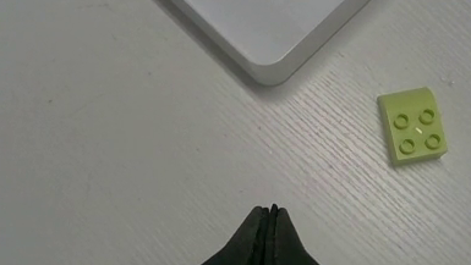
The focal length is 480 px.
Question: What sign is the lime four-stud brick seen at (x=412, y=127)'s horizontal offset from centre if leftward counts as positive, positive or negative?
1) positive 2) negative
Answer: 2)

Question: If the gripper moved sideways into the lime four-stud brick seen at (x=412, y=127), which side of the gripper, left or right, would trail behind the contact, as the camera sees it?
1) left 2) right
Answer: 1)

